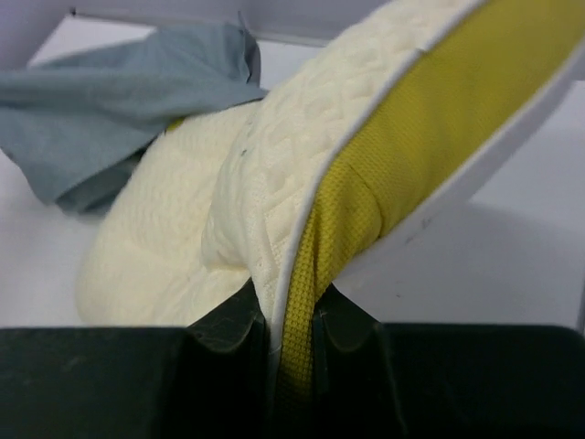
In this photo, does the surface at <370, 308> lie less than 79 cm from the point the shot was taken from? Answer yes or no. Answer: yes
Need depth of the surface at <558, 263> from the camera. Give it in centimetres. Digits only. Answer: 39.0
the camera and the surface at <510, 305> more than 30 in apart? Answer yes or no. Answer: no
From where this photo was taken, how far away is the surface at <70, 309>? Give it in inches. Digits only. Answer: 20.0
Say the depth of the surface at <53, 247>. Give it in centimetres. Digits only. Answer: 56.2
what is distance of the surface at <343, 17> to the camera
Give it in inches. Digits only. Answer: 23.2
